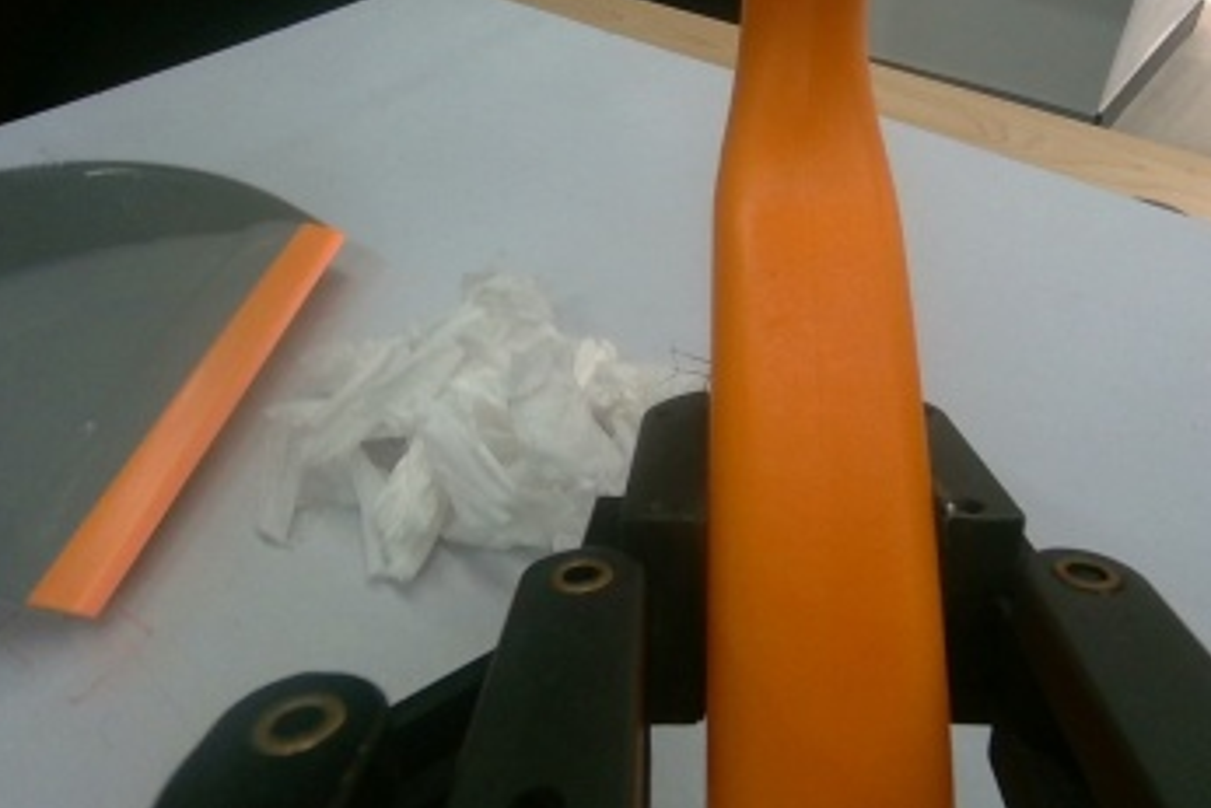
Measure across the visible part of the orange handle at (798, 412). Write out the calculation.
Actual span ≈ 2.2 cm
Opposite edges: (712, 412), (922, 412)
Span in the image = 922 - 712 = 210 px
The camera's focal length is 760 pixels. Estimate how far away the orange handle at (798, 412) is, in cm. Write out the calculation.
Distance from the camera = focal length · actual span / span in the image = 760 · 2.2 / 210 = 8.0 cm
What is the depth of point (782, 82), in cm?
9.8
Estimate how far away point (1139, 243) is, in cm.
32.6
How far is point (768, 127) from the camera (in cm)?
9.6
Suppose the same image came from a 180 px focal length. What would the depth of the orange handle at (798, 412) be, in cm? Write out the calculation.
Distance from the camera = focal length · actual span / span in the image = 180 · 2.2 / 210 = 1.9 cm
